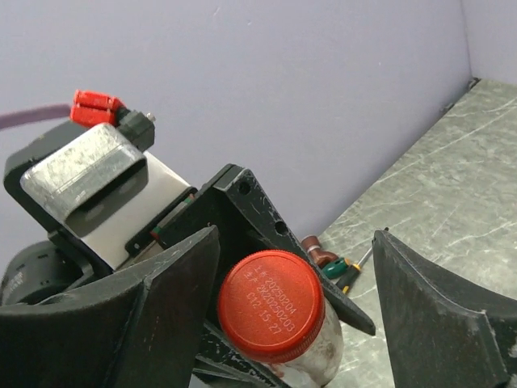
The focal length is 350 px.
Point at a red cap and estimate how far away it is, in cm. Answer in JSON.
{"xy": [271, 299], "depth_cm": 12.0}
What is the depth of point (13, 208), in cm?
48.1
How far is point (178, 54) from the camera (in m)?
0.505
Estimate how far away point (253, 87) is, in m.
0.579
